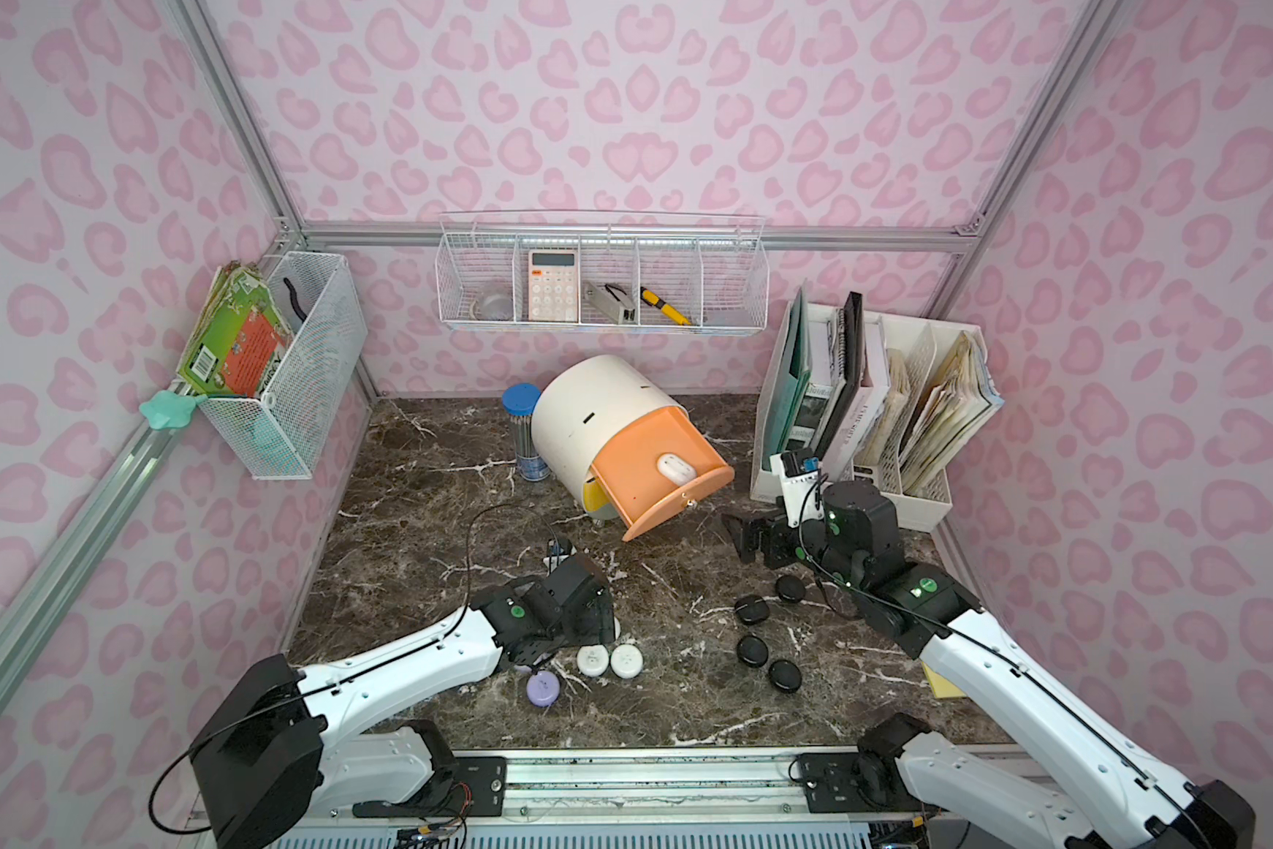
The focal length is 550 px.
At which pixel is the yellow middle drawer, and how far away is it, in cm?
(594, 496), 87.4 cm
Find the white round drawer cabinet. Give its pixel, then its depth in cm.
(581, 404), 93.1 cm
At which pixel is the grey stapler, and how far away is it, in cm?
(617, 311), 91.2 cm
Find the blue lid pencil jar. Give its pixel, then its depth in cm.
(519, 399), 94.2 cm
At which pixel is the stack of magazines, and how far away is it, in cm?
(962, 392), 86.2 cm
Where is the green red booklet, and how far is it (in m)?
(240, 335), 0.747 m
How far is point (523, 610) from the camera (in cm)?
59.8
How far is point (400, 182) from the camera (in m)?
0.92
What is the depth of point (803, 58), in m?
0.79
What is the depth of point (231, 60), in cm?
77.6
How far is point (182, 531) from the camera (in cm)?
73.9
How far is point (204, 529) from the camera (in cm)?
77.9
